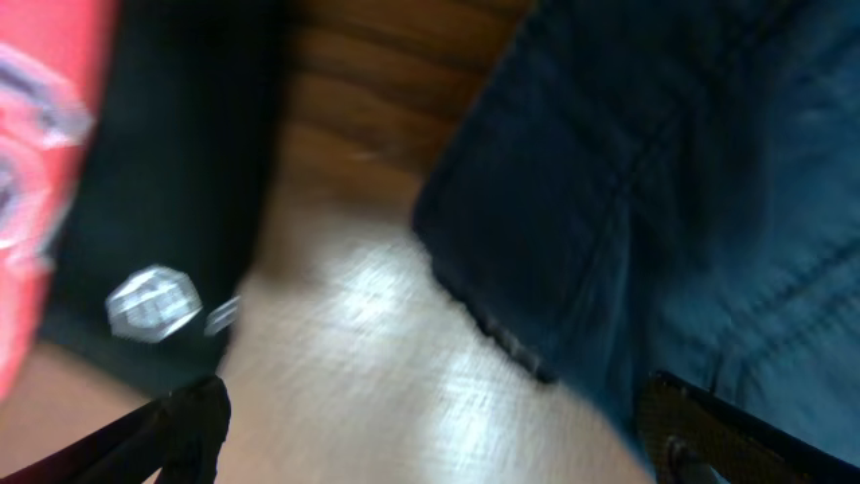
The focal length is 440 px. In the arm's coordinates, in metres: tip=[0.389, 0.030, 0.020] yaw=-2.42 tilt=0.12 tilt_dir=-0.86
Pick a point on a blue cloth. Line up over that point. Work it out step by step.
Blue cloth: at (637, 221)
Where the gripper would land: (430, 326)
Gap right in the picture ≈ 0.052 m
Gap up in the picture ≈ 0.032 m
Picture right, in the arm's axes = (cos(yaw), sin(yaw)) = (cos(-2.42), sin(-2.42)) = (-0.751, -0.661)
Picture up, in the arm's axes = (-sin(yaw), cos(yaw)) = (0.661, -0.751)
Move = gap right * picture right + gap up * picture up = 0.052 * (-0.751, -0.661) + 0.032 * (0.661, -0.751) = (-0.018, -0.058) m
New position = tip + move = (0.389, 0.030) + (-0.018, -0.058) = (0.371, -0.028) m
Distance to move = sqrt((-0.018)^2 + (-0.058)^2) = 0.061 m
Already lined up (within 0.02 m)? 0.061 >= 0.02, so no
